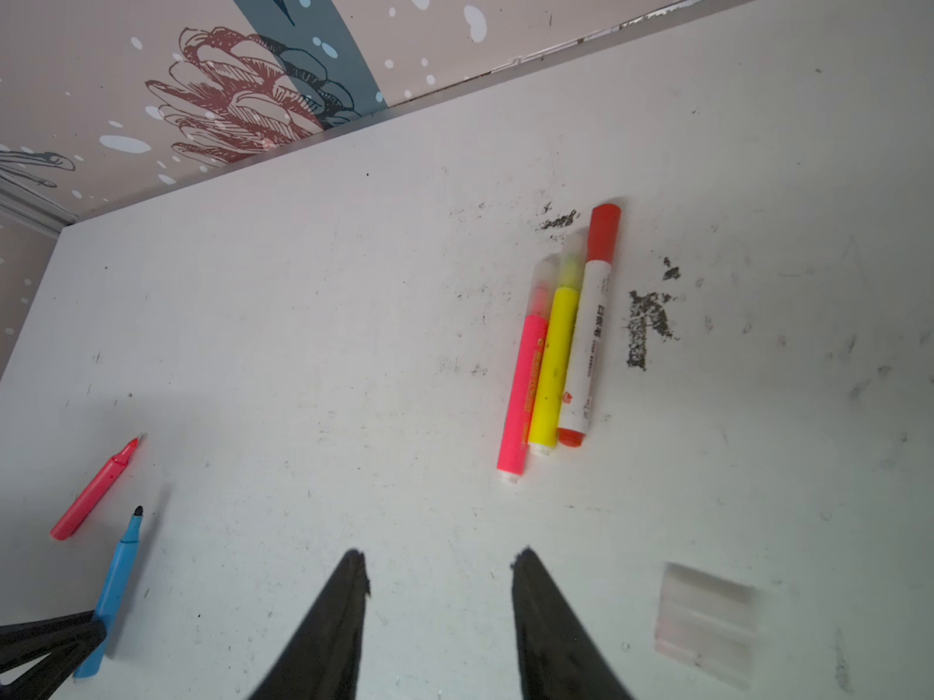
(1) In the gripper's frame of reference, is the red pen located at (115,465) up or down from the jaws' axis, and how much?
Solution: It's 182 millimeters down.
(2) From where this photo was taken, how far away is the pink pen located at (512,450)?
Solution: Maybe 231 millimeters.
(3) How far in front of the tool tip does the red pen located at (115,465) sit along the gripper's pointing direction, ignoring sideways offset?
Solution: Around 232 millimeters to go.
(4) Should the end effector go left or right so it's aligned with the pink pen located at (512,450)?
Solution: Easy: right.
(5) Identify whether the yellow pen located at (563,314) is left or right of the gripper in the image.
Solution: I'd say right.
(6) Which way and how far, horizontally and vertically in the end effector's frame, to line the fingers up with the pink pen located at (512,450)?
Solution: You'd move 45 millimeters right and 69 millimeters down.
